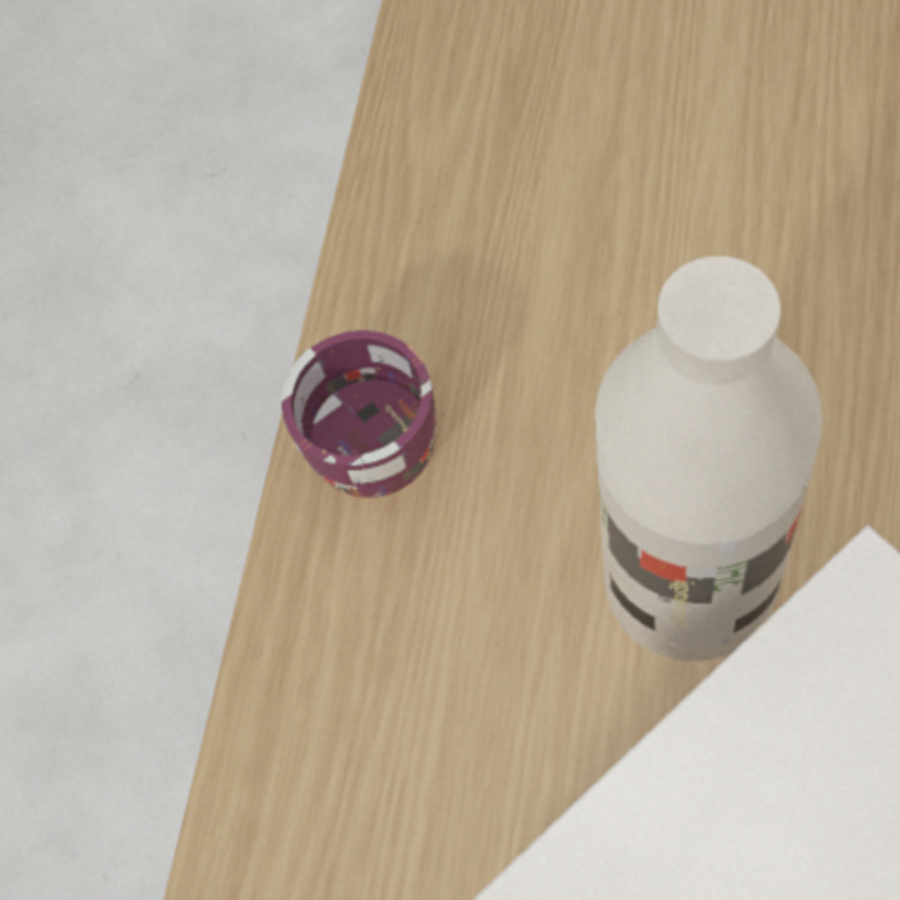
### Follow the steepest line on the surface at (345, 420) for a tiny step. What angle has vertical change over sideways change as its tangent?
0 degrees.

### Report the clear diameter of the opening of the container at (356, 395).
4.9 cm.

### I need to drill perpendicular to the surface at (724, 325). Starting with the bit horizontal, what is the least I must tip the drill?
90 degrees.

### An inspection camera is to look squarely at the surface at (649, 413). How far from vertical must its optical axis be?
64 degrees.

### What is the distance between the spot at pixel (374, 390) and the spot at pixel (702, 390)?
22.1 cm.

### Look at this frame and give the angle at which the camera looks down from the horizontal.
64 degrees.

